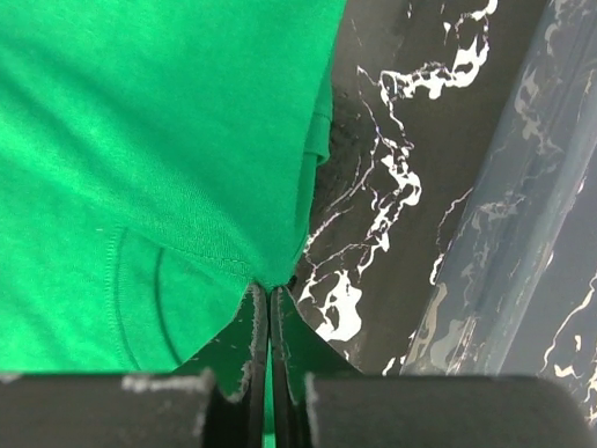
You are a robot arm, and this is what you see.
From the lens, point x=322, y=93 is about 8.7 inches away.
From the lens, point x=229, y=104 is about 8.2 inches away.
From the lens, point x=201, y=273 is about 8.8 inches away.
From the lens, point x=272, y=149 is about 8.3 inches away.
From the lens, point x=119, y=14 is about 7.6 inches away.
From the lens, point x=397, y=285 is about 10.0 inches away.
